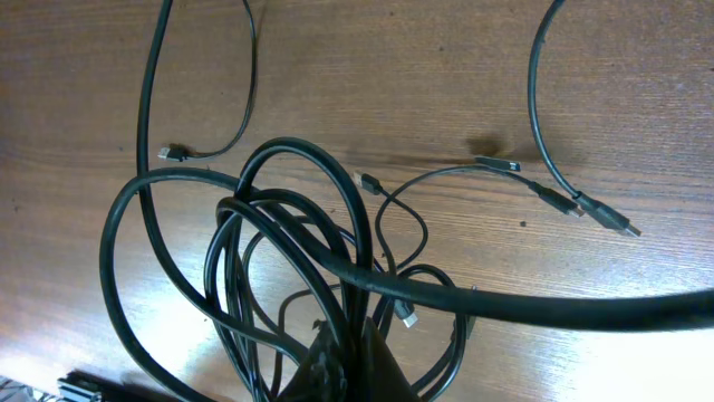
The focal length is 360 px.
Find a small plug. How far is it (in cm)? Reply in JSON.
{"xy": [614, 221], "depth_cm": 27.3}
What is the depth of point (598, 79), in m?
0.261
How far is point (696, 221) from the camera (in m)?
0.256
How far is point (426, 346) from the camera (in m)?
0.346
